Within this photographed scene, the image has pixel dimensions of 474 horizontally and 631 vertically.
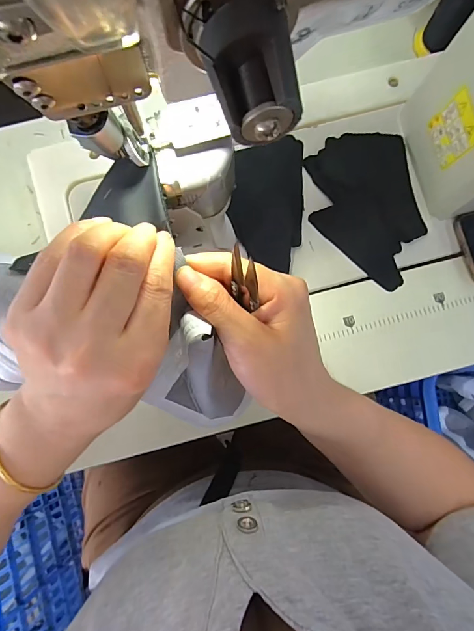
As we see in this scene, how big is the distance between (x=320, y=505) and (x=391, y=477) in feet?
0.238

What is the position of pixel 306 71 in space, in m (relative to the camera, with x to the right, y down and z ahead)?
(0.090, -0.316, 0.479)

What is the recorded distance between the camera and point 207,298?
0.699 feet

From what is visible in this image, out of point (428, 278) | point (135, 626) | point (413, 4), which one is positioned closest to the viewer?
point (413, 4)

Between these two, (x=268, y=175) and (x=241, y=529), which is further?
(x=268, y=175)

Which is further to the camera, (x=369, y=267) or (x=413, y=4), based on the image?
(x=369, y=267)

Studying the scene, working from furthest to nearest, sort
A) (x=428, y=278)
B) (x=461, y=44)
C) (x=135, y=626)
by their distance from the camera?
(x=428, y=278) → (x=461, y=44) → (x=135, y=626)

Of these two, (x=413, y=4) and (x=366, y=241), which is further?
(x=366, y=241)

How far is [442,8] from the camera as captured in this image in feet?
1.353

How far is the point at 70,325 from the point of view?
6.37 inches

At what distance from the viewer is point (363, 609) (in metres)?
0.188

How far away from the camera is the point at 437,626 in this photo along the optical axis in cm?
17.5

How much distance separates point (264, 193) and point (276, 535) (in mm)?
307

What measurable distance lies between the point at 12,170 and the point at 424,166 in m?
0.461

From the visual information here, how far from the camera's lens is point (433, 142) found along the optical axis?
14.24 inches

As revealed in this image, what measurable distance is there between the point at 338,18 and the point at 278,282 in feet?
0.398

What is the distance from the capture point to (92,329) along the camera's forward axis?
0.162 metres

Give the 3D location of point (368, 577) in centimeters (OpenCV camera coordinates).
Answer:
(7.1, 14.2, 20.1)

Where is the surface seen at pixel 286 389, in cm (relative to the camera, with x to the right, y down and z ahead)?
(2.9, 4.3, 21.5)

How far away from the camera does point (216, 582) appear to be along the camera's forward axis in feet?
0.629

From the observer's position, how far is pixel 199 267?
21.9 cm

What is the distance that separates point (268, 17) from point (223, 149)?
14.7 centimetres
